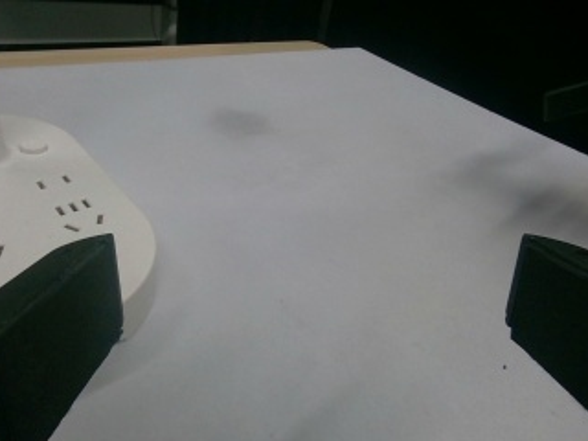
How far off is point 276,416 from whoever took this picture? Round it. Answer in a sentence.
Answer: The z-distance from the camera to point 276,416 is 0.18 m.
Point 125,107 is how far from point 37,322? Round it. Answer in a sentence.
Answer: The vector from point 37,322 to point 125,107 has a length of 0.33 m.
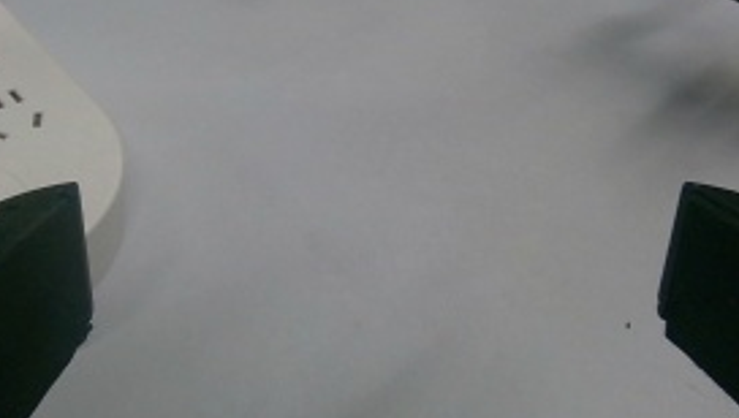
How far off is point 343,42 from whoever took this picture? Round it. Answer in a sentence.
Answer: The z-distance from the camera to point 343,42 is 0.33 m.
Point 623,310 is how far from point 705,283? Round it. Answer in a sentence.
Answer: The vector from point 705,283 to point 623,310 has a length of 0.18 m.
